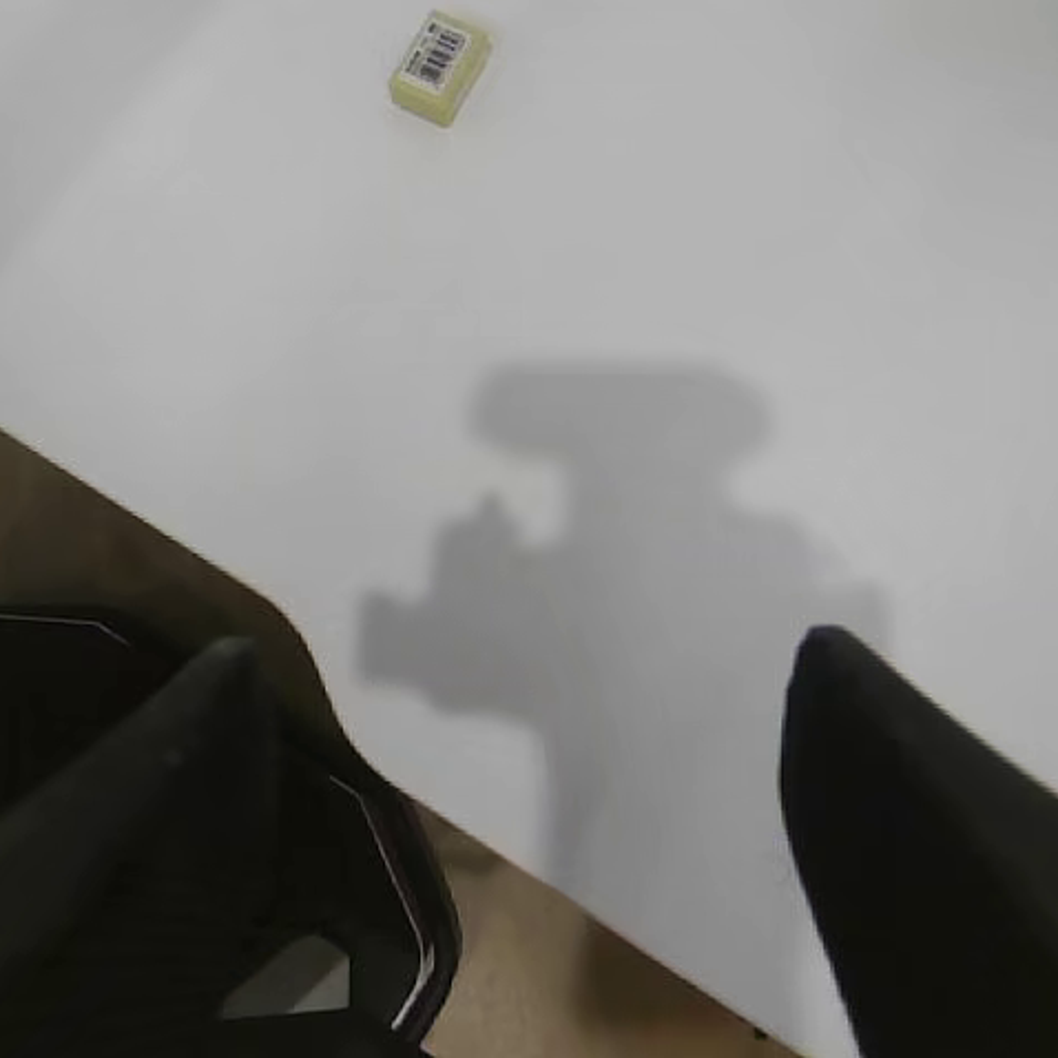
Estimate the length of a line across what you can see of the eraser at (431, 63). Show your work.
Actual size ≈ 2.3 cm
Opposite edges: (407, 48), (471, 87)
Size in the image = sqrt((471 - 407)^2 + (87 - 48)^2) = 75 px
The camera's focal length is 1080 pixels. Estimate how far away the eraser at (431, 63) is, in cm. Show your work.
Distance from the camera = focal length * actual size / size in the image = 1080 * 2.3 / 75 = 33.1 cm
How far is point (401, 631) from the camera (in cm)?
31.1
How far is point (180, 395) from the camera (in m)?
0.330
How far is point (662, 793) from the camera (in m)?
0.300
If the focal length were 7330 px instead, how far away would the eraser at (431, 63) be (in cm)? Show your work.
Distance from the camera = focal length * actual size / size in the image = 7330 * 2.3 / 75 = 224.8 cm
